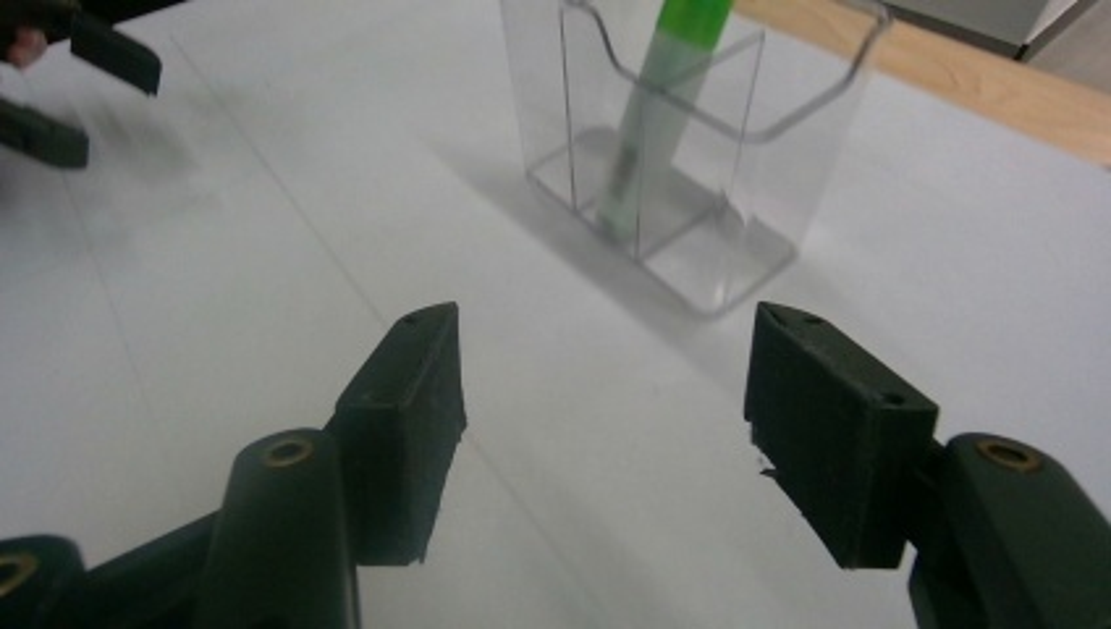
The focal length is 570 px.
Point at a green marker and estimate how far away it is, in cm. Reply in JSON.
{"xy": [669, 53], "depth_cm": 20.6}
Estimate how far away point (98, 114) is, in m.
0.350
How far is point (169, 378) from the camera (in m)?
0.229
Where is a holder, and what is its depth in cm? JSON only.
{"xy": [708, 137], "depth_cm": 17.1}
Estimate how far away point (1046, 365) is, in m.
0.205
